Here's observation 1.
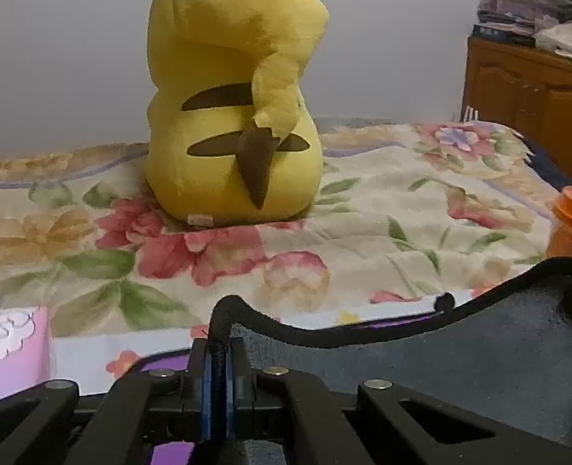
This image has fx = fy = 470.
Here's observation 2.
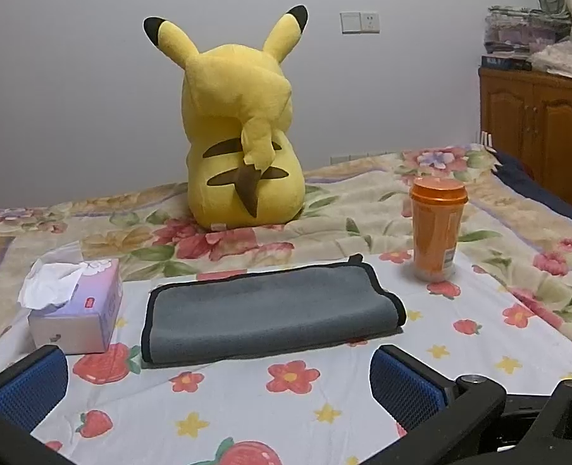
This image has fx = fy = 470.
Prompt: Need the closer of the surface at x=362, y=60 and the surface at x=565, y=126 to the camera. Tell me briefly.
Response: The surface at x=565, y=126 is closest.

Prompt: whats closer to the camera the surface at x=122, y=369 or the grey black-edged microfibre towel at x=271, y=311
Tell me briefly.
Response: The surface at x=122, y=369, I think.

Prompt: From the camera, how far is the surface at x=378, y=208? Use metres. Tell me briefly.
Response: Roughly 0.978 meters.

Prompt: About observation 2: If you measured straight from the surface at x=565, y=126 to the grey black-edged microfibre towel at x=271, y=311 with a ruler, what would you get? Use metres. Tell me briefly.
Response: Just about 1.513 meters.

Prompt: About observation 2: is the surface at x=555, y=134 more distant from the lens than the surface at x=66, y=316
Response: yes

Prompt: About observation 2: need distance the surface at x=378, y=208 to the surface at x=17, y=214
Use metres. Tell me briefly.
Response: 0.844 meters or so.

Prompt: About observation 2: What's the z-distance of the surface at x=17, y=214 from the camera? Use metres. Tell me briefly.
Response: Roughly 1.011 meters.

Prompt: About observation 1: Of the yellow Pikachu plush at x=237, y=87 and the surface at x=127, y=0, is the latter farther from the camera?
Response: yes

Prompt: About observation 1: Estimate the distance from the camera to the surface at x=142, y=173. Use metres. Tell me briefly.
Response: 0.693 meters, roughly.

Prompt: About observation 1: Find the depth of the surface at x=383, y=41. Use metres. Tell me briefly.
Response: Its depth is about 1.667 meters.

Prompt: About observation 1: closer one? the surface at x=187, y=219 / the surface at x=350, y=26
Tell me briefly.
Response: It looks like the surface at x=187, y=219 is nearer.

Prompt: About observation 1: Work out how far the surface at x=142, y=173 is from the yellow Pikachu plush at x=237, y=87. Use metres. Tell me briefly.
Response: ~0.236 meters

